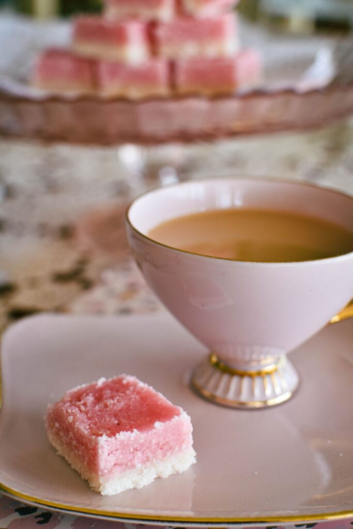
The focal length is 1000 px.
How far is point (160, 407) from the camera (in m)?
0.314
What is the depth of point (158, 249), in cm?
32.5
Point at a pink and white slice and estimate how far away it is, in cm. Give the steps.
Position in the image: (120, 434)
Edges: (45, 419), (194, 450)
Size in pixels = √((194 − 45)² + (450 − 419)²) = 152 px
Real size ≈ 4.6 cm
Depth = focal length × real size / size in pixels = 1000 × 4.6 / 152 = 30.3 cm
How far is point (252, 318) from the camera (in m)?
0.326
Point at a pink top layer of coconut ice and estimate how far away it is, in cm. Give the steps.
Position in the image: (116, 406)
Edges: (52, 406), (180, 409)
Size in pixels = √((180 − 52)² + (409 − 406)²) = 128 px
Real size ≈ 4.0 cm
Depth = focal length × real size / size in pixels = 1000 × 4.0 / 128 = 31.2 cm
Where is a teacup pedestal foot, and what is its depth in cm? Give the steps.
Position in the image: (245, 383)
Edges: (190, 382), (297, 384)
Size in pixels = √((297 − 190)² + (384 − 382)²) = 107 px
Real size ≈ 3.8 cm
Depth = focal length × real size / size in pixels = 1000 × 3.8 / 107 = 35.5 cm
